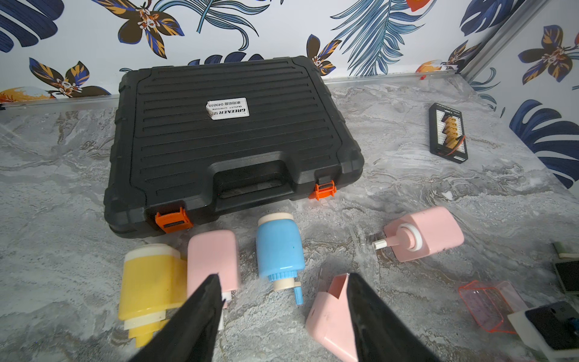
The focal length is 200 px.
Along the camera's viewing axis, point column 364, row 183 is 39 cm out.
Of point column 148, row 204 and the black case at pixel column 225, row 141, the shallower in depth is point column 148, row 204.
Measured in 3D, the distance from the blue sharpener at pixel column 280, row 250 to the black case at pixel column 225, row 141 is 17 cm.
